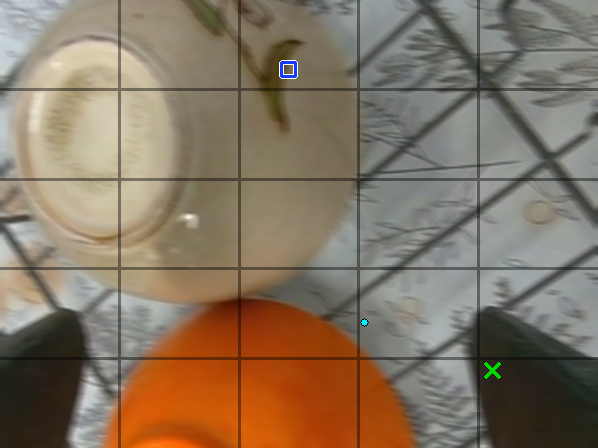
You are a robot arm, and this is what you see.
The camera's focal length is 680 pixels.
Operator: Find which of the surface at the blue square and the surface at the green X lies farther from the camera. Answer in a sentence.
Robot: Of the surface at the blue square and the surface at the green X, the more distant from the viewpoint is the surface at the blue square.
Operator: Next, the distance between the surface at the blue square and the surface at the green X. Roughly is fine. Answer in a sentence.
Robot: A straight line from the surface at the blue square to the surface at the green X would be 4 inches long.
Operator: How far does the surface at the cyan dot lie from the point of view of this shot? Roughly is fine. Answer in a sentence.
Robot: The surface at the cyan dot has a depth from the camera of 10 inches.
